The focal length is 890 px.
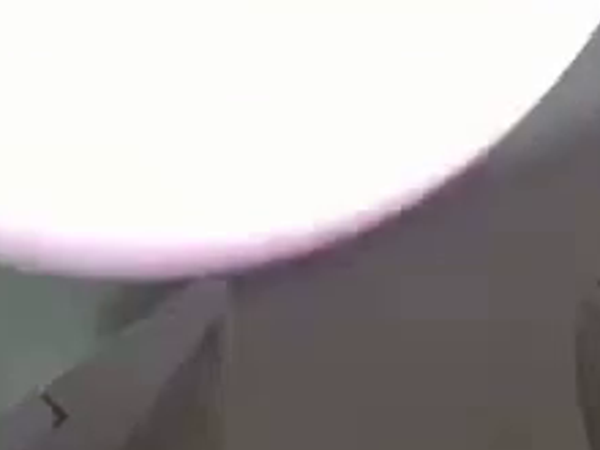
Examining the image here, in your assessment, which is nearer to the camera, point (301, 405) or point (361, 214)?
point (361, 214)

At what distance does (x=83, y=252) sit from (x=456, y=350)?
0.107 m

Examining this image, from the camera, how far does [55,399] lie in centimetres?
7.4

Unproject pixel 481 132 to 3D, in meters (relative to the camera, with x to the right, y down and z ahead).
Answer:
(0.040, -0.021, 0.194)

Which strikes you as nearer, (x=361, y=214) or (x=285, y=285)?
(x=361, y=214)

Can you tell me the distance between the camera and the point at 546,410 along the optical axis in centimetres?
25.0

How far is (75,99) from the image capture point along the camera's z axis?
20.8 cm

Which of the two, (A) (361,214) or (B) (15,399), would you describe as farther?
(B) (15,399)

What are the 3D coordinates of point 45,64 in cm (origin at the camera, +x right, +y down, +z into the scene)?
(-6.1, -3.8, 21.0)

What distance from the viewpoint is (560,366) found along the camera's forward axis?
0.249 metres

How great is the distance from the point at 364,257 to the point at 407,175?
49mm

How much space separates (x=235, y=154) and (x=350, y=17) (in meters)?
0.044

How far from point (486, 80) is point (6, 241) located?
113mm

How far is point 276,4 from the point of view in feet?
0.704

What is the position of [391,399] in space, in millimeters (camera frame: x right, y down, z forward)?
(25, 48, 247)

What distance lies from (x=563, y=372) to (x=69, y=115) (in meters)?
0.150

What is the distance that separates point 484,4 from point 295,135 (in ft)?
0.174

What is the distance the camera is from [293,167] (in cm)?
20.0

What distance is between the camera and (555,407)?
251 millimetres

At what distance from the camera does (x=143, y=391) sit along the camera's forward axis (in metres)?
0.075

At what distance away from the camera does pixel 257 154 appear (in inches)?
8.00
